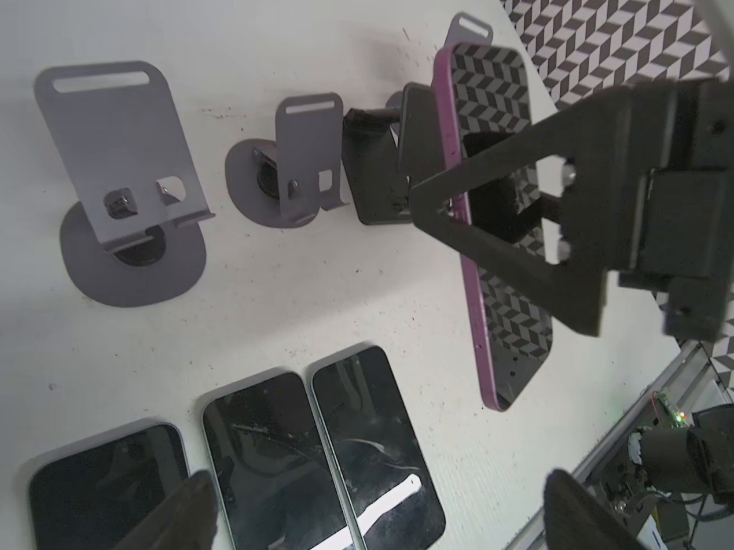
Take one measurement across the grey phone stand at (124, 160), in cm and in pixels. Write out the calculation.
Real span ≈ 13.6 cm
Opposite edges: (108, 63), (149, 303)
Apparent span = √((149 - 108)² + (303 - 63)²) = 243 px
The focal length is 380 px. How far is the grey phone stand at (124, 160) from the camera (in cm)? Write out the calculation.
Distance from the camera = focal length · real span / apparent span = 380 · 13.6 / 243 = 21.3 cm
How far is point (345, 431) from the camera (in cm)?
28.8
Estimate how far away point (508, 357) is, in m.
0.176
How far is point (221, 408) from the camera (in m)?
0.250
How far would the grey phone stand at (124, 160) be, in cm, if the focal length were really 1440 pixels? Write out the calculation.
Distance from the camera = focal length · real span / apparent span = 1440 · 13.6 / 243 = 80.6 cm
